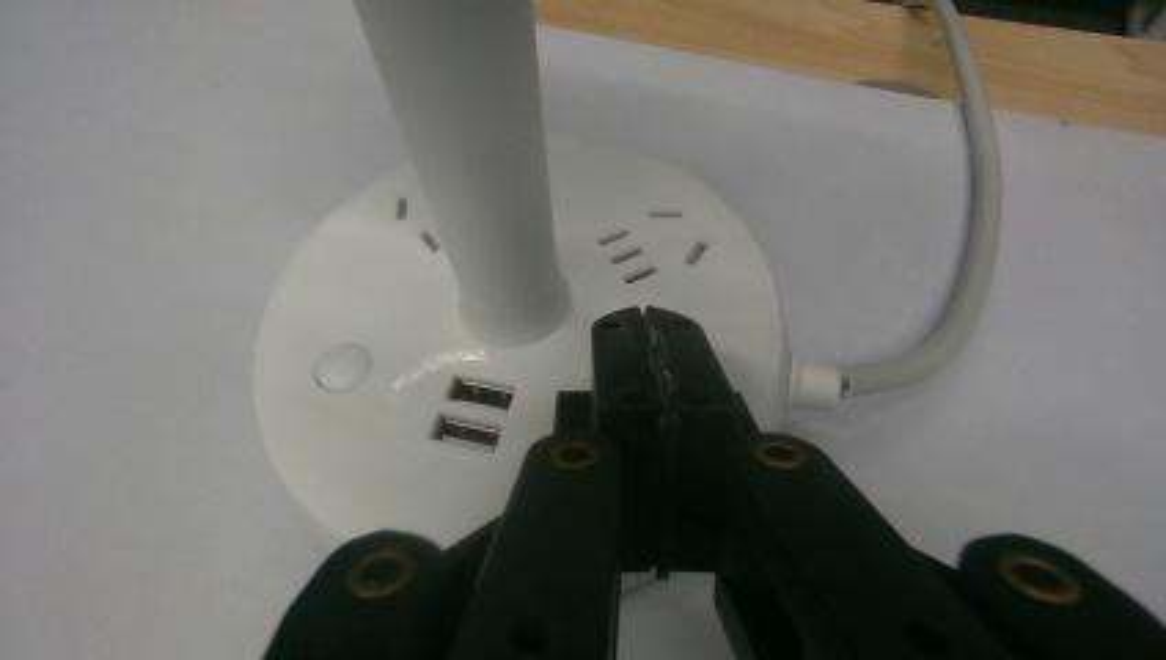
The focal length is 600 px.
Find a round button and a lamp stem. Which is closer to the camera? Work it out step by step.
Round button: at (342, 367), depth ≈ 12.4 cm
Lamp stem: at (468, 166), depth ≈ 9.0 cm
Comparison: 9.0 < 12.4
Answer: lamp stem
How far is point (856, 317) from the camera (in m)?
0.162
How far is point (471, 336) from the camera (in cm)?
12.6
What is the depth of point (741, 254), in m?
0.137
